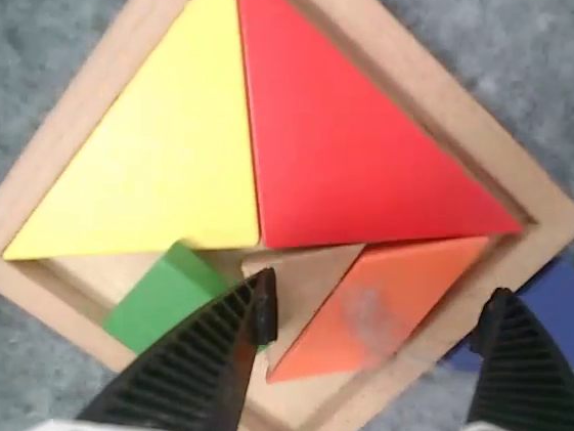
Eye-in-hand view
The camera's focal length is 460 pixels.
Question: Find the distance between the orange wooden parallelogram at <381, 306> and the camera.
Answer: 12.6 centimetres

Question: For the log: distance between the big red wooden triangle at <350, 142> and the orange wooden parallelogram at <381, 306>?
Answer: 4.6 centimetres

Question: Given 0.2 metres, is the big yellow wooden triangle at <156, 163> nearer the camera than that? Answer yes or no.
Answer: yes

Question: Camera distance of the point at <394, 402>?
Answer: 13.4 centimetres

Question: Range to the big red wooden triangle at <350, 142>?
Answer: 11.3 centimetres

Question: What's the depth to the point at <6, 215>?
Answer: 12.3 centimetres

